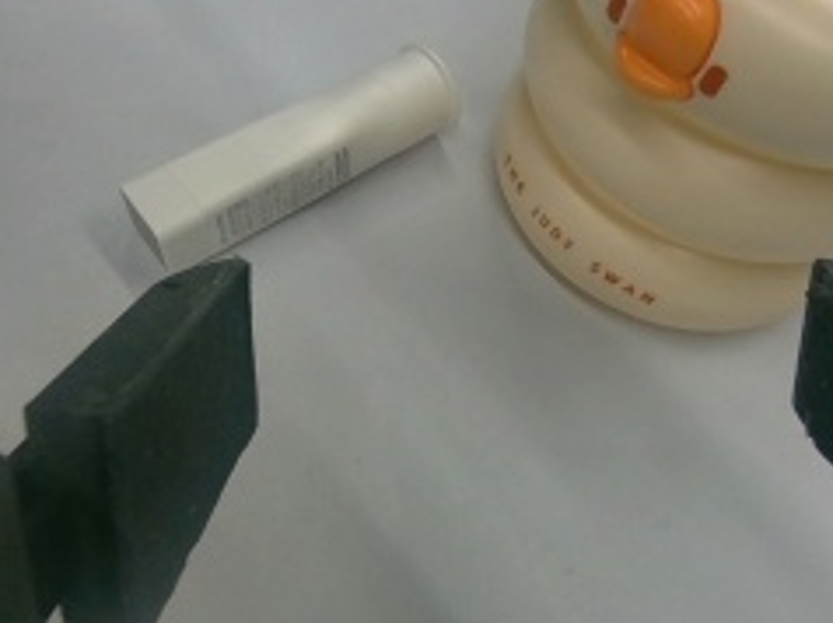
(1) Seen from the reverse side of a transparent slide of this photo, which side of the short white cap at (288,166) is the orange beak on: left or right?
Solution: Left.
(2) If the image is rotated 180 degrees, which side of the short white cap at (288,166) does the orange beak end up on: right or left?
Solution: Left.
